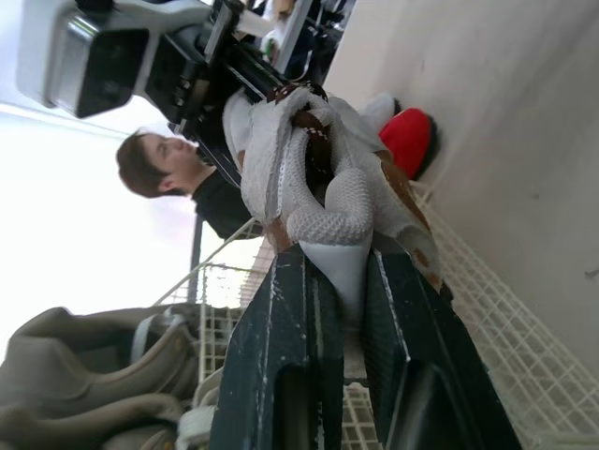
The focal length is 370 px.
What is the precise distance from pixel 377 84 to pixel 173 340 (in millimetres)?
415

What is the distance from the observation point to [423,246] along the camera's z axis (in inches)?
4.18

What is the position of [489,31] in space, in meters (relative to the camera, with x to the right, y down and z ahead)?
(0.168, -0.171, 0.328)

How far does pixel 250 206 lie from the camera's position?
0.385 feet

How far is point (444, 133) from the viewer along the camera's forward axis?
357 millimetres

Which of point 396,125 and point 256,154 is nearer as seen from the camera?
point 256,154

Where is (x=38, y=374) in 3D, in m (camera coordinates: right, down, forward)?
(-0.145, 0.084, 0.201)

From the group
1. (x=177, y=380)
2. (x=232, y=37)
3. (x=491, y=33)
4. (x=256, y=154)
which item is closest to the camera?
(x=256, y=154)

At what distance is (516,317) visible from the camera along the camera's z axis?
0.244 meters

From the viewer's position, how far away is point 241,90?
169mm

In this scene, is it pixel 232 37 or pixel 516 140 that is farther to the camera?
pixel 516 140

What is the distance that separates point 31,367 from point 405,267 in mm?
227

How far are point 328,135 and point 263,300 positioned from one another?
6.3cm

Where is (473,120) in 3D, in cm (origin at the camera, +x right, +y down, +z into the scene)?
(15.1, -9.0, 32.4)

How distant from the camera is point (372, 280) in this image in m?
0.074

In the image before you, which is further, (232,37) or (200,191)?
(200,191)

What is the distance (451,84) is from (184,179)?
84.4cm

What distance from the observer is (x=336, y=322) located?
66 millimetres

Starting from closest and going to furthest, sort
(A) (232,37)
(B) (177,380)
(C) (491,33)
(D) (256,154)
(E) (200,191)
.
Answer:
(D) (256,154) → (A) (232,37) → (B) (177,380) → (C) (491,33) → (E) (200,191)

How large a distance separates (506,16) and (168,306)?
0.373m

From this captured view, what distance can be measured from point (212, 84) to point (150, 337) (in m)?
0.177

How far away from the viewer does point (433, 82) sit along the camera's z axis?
0.389 m

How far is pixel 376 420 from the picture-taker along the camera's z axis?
2.71 inches
